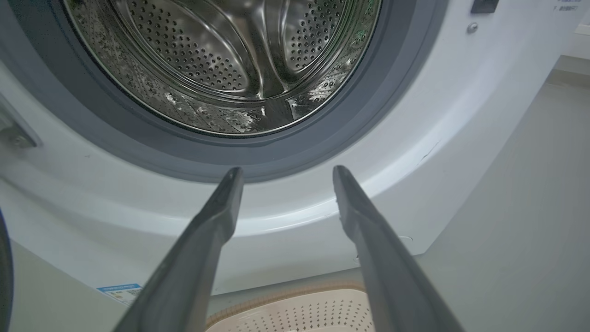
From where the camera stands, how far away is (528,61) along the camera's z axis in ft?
0.655

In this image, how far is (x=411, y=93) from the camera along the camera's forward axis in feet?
0.758

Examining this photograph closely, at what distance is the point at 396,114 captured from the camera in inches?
9.64

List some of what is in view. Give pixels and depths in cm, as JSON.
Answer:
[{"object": "basket", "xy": [295, 316], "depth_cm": 36.8}, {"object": "perforated steel drum", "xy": [221, 69], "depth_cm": 55.5}]

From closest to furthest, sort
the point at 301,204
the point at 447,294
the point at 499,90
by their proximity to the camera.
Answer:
the point at 499,90
the point at 301,204
the point at 447,294

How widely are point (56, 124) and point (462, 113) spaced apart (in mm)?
391

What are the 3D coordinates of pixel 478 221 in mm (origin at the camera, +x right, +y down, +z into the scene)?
(454, 150, 548)

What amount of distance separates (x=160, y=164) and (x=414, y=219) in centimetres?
36.7

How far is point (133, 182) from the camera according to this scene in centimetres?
25.0

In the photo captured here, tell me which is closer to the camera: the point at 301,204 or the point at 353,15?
the point at 301,204

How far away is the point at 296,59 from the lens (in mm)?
569

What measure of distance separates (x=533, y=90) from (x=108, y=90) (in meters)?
0.445

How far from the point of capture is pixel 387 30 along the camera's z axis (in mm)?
217

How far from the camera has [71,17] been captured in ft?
0.664

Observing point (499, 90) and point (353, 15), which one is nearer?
point (499, 90)

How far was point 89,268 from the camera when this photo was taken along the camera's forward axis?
313mm

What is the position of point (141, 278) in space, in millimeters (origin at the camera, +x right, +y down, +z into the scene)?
(-240, 187, 353)

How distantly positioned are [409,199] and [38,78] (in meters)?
0.411
